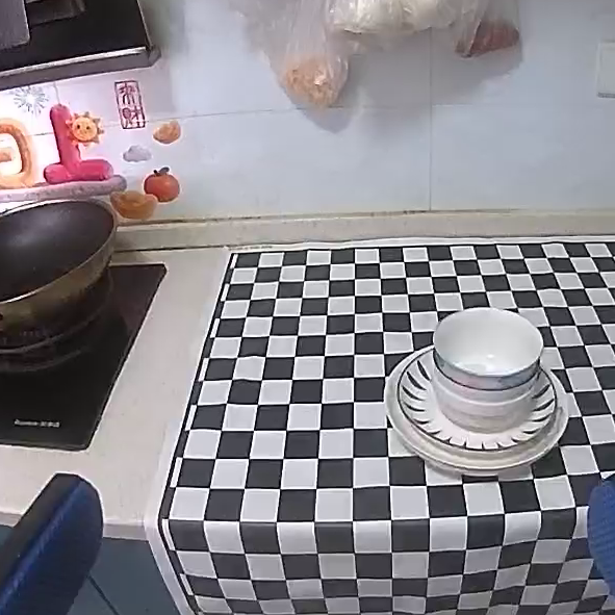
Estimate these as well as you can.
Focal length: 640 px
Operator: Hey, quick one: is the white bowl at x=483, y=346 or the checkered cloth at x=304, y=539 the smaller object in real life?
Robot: the white bowl
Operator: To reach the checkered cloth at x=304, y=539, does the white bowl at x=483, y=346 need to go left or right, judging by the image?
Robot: left
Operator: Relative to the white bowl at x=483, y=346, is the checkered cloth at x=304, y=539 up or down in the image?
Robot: down
